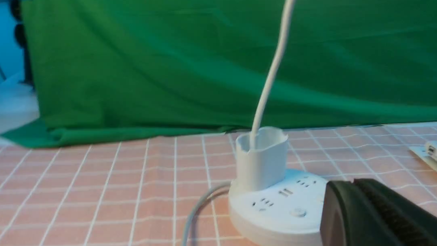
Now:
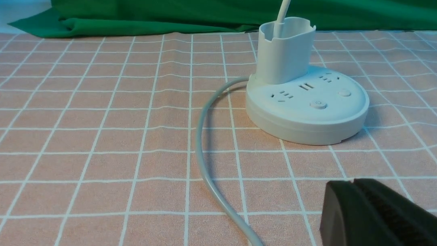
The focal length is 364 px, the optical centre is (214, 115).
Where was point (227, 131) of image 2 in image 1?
[212, 242]
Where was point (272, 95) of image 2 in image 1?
[253, 203]
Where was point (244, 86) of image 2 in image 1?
[226, 192]
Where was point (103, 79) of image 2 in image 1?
[89, 189]
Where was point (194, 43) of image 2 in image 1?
[177, 147]
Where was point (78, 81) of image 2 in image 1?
[64, 194]
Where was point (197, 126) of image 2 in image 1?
[182, 238]
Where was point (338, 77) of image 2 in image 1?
[315, 181]
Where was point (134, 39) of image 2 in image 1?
[120, 145]
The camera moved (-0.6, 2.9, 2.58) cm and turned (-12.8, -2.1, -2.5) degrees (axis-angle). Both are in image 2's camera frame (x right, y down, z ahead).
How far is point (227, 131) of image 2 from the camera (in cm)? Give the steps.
Same point in image 1: (212, 242)
Lens distortion: small
Corrected for the turn = (212, 242) rotated by (12.8, 2.1, 2.5) degrees = (222, 156)
Parallax in y = 156 - 131 = 25 px
Pixels from centre = 156 - 115 = 41 px
Depth = (focal length * move down - pixels from centre * move ahead) / parallax = (364 * 2.9 - 41 * 2.58) / 25 = (1055.6 - 105.78) / 25 = 949.82 / 25 = 38.0 cm
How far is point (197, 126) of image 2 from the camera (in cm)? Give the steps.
Same point in image 1: (182, 238)
Lens distortion: small
Corrected for the turn = (182, 238) rotated by (12.8, 2.1, 2.5) degrees = (193, 151)
Parallax in y = 151 - 126 = 25 px
Pixels from centre = 151 - 115 = 36 px
Depth = (focal length * move down - pixels from centre * move ahead) / parallax = (364 * 2.9 - 36 * 2.58) / 25 = (1055.6 - 92.88) / 25 = 962.72 / 25 = 38.5 cm
